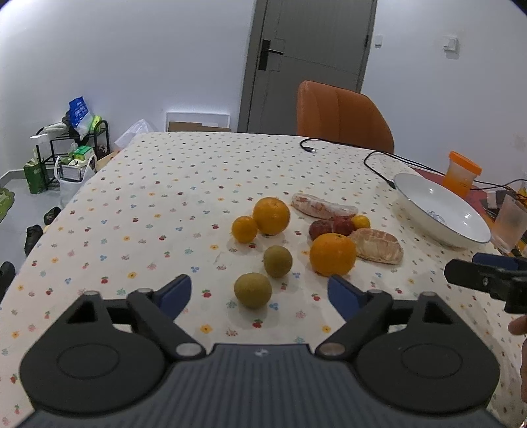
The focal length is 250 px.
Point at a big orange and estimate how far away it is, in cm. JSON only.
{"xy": [271, 214], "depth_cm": 24.4}
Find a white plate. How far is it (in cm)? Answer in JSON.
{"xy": [436, 208], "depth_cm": 37.9}
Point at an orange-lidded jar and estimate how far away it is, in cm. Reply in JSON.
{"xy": [461, 173], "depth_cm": 44.6}
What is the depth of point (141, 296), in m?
0.088
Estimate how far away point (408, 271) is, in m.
0.234
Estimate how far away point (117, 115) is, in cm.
146.1
